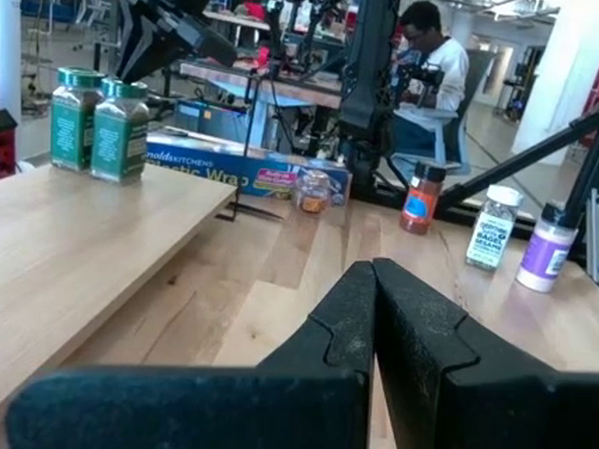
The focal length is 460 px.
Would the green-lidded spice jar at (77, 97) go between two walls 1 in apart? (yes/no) no
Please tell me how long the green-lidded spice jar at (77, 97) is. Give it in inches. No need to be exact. 4 in
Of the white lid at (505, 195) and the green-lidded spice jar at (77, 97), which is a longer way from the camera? the white lid
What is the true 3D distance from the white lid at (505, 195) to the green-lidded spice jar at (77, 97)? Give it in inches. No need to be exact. 20 in
